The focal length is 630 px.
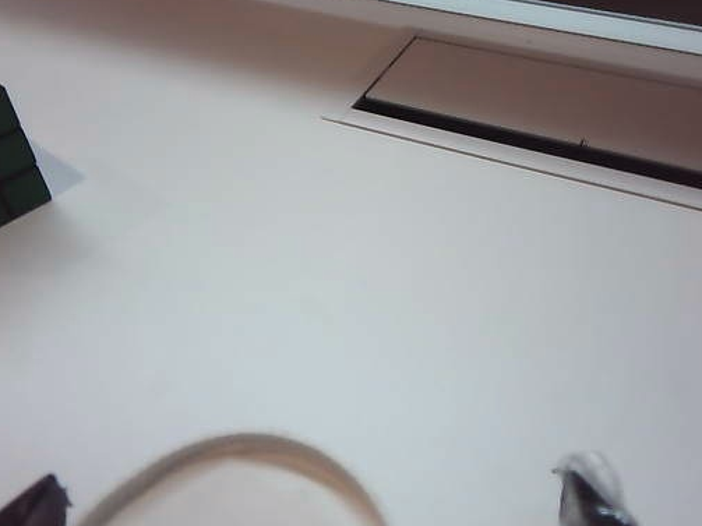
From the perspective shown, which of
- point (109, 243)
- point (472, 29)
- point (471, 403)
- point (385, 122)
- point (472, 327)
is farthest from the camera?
point (472, 29)

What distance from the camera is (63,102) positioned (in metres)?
0.36

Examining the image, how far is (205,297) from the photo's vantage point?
0.25 metres

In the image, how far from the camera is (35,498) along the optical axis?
8.9 centimetres

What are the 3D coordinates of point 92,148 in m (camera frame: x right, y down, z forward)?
(-0.130, -0.058, 0.325)

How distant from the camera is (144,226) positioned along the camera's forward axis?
281mm

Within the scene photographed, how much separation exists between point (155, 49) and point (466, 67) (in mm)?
196

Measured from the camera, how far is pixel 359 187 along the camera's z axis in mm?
296

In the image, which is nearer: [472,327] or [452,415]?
[452,415]

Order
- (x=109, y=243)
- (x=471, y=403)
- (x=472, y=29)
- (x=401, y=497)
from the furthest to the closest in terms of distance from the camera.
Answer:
(x=472, y=29), (x=109, y=243), (x=471, y=403), (x=401, y=497)

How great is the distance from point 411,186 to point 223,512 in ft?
0.69

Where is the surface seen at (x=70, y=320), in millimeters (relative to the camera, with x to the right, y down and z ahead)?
(-105, 21, 244)

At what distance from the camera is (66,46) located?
1.340ft

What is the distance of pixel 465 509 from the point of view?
0.19 m

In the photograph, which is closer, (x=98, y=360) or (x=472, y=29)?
(x=98, y=360)

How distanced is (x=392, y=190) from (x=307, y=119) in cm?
7.6

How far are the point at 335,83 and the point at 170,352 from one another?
200 mm

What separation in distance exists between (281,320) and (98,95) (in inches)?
8.11

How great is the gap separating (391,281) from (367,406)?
0.06 m

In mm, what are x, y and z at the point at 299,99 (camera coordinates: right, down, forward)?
(-29, -92, 353)

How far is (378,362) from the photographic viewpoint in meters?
0.23

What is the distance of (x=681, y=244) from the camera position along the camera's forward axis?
262mm
